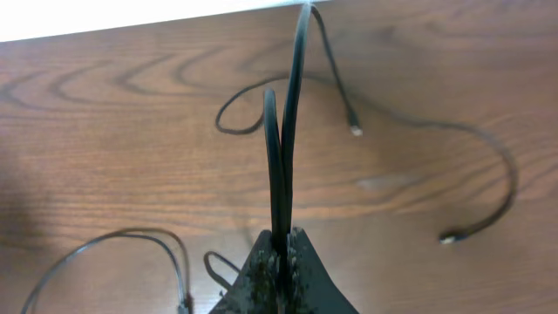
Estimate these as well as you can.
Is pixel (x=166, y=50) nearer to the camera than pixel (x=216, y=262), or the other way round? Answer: pixel (x=216, y=262)
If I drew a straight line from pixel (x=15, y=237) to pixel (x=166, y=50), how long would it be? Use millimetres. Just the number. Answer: 364
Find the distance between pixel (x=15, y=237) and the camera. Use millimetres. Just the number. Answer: 414
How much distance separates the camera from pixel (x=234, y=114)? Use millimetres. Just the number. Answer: 438
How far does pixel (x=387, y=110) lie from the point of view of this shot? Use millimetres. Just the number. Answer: 426
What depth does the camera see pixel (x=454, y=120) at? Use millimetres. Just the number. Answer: 416
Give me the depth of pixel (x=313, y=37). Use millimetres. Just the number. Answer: 459
